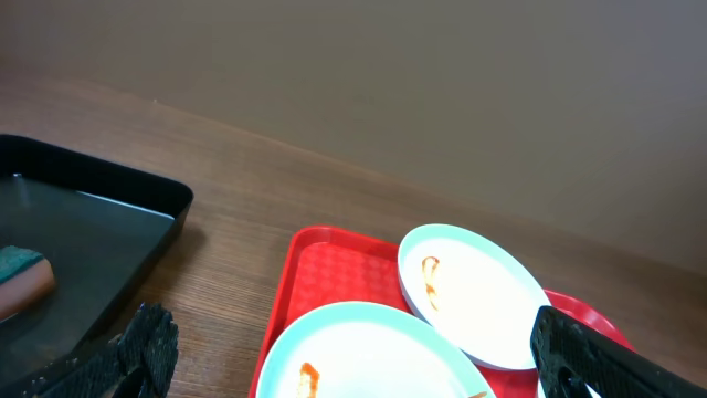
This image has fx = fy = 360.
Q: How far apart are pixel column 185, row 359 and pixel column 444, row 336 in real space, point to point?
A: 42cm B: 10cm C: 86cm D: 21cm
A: D: 21cm
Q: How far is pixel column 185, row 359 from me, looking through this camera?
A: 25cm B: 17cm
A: A: 25cm
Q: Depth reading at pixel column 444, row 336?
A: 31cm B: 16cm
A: A: 31cm
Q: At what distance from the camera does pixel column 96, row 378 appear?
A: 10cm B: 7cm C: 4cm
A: B: 7cm
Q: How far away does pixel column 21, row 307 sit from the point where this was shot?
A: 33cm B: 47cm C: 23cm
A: C: 23cm
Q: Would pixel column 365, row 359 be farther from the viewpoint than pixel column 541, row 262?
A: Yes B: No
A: B: No
